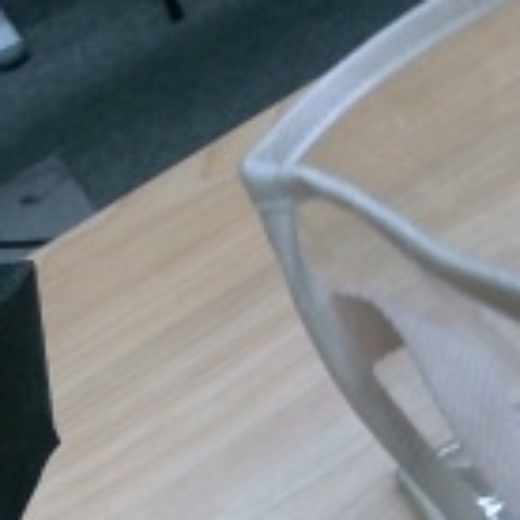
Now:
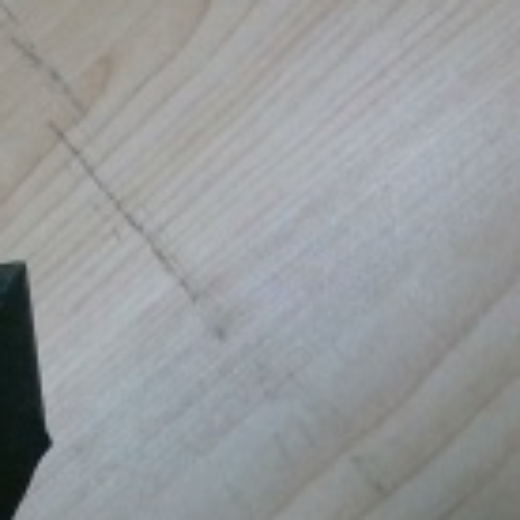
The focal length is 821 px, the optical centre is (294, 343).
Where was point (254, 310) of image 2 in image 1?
out of view
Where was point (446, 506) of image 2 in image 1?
out of view
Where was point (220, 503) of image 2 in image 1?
out of view
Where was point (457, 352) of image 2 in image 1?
out of view
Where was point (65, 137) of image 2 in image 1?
out of view
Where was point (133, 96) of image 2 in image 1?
out of view
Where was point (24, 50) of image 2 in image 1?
out of view
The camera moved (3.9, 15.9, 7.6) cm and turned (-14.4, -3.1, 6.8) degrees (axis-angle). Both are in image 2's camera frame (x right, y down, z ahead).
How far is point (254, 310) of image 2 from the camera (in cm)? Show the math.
Match in image 1: out of view, so can't triangulate
Estimated depth ≈ 17.2 cm
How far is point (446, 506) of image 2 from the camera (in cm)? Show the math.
Match in image 1: out of view, so can't triangulate
Estimated depth ≈ 15.1 cm
